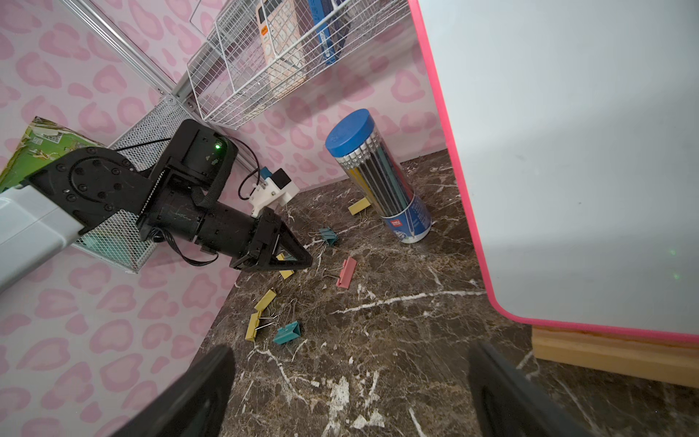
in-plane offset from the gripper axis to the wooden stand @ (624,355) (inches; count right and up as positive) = [7.5, -2.6]
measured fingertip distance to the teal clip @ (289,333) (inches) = 15.1
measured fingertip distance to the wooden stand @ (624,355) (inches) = 8.2
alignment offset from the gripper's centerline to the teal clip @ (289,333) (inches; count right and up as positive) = [-4.1, -10.9]
